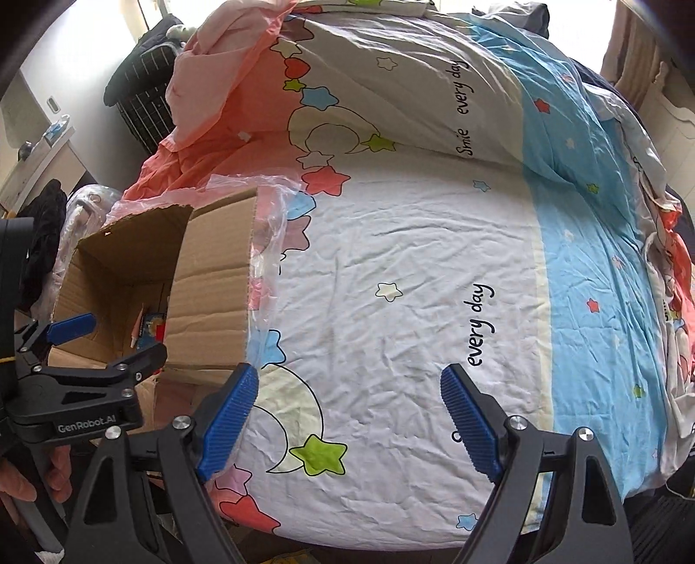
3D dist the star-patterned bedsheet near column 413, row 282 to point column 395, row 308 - 4.5 cm
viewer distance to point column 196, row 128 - 38.0 cm
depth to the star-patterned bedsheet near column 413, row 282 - 34.6 cm
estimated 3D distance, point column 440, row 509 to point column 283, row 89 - 69.2 cm
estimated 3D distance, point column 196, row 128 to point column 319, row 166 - 26.5 cm
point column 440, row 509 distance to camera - 23.1 cm
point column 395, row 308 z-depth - 33.3 cm
